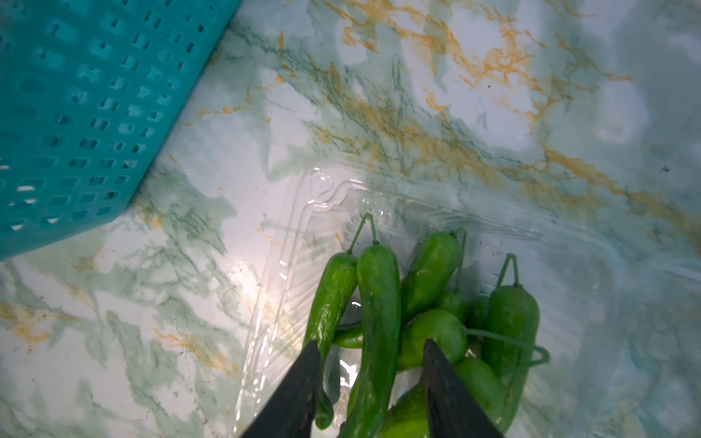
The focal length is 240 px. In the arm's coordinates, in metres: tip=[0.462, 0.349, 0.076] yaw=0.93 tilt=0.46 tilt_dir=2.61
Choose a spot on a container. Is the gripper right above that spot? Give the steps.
Container: pixel (570, 266)
Where the gripper would land: (366, 329)
Offset right in the image ≈ 0.120 m
Offset up in the image ≈ 0.022 m
Image right, in the arm's axes = (cos(yaw), sin(yaw)) = (cos(0.93), sin(0.93)) = (0.598, 0.802)
Image up, in the arm's axes = (-sin(yaw), cos(yaw)) = (-0.802, 0.598)
Move = offset right × image right + offset up × image up = 0.120 × (0.598, 0.802) + 0.022 × (-0.802, 0.598) = (0.054, 0.109) m
Goal = tip + move = (0.462, 0.349) + (0.054, 0.109) = (0.516, 0.458) m
Length of the move = √(0.054² + 0.109²) = 0.122 m
Lined up (within 0.02 m)? 0.122 ≥ 0.02, so no
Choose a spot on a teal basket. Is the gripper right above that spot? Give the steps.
Teal basket: pixel (100, 62)
Where the gripper would land: (366, 329)
Offset right in the image ≈ -0.117 m
Offset up in the image ≈ 0.114 m
Image right, in the arm's axes = (cos(yaw), sin(yaw)) = (cos(0.93), sin(0.93)) = (0.598, 0.802)
Image up, in the arm's axes = (-sin(yaw), cos(yaw)) = (-0.802, 0.598)
Move = offset right × image right + offset up × image up = -0.117 × (0.598, 0.802) + 0.114 × (-0.802, 0.598) = (-0.161, -0.026) m
Goal = tip + move = (0.462, 0.349) + (-0.161, -0.026) = (0.301, 0.323) m
Length of the move = √((-0.161)² + (-0.026)²) = 0.163 m
Lined up (within 0.02 m)? 0.163 ≥ 0.02, so no
